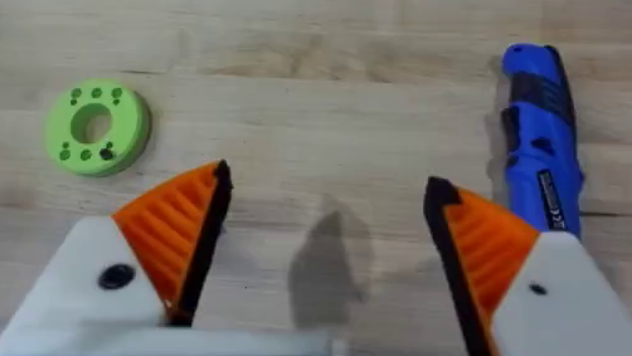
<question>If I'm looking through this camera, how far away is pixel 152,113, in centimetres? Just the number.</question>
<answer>41.8</answer>
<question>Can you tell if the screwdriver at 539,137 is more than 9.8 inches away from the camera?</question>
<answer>Yep</answer>
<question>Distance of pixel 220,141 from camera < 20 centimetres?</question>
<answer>Nope</answer>
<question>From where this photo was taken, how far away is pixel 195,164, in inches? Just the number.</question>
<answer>15.9</answer>
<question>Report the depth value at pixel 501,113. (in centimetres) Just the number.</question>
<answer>36.3</answer>
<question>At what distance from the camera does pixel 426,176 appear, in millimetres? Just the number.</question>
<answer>378</answer>
